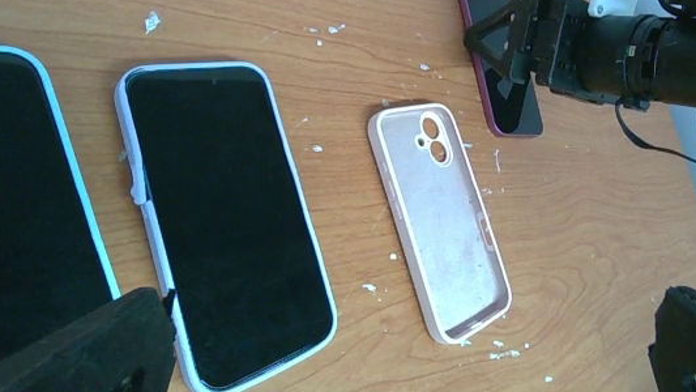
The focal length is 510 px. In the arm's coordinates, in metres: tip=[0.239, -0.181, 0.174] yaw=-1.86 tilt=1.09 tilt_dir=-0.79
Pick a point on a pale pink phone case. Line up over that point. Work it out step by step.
Pale pink phone case: pixel (439, 212)
Going straight down, the gripper lands at: (137, 352)
Error right in the image ≈ 0.169 m
Error up in the image ≈ 0.093 m
Image right, in the arm's axes = (cos(yaw), sin(yaw)) = (cos(-1.86), sin(-1.86)) = (-0.285, -0.958)
Image up, in the arm's axes = (-sin(yaw), cos(yaw)) = (0.958, -0.285)
Move = error right × image right + error up × image up = 0.169 × (-0.285, -0.958) + 0.093 × (0.958, -0.285) = (0.041, -0.188) m
Goal = tip + move = (0.239, -0.181) + (0.041, -0.188) = (0.280, -0.369) m
Length of the move = √(0.041² + (-0.188)²) = 0.192 m
Lined up before moving (within 0.02 m)? 0.192 ≥ 0.02, so no
